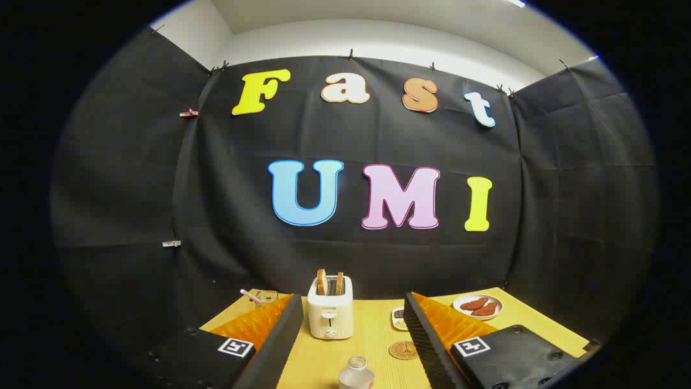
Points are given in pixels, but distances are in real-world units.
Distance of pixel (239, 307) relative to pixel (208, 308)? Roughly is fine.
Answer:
~14 in
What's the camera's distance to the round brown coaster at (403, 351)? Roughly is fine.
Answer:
~15 in
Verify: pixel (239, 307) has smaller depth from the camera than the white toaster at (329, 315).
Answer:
No
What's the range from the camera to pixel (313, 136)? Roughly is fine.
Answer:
~34 in
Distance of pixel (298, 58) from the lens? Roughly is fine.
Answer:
~36 in
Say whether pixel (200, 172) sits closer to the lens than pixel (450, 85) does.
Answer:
Yes
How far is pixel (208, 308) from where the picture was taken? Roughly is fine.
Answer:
~29 in
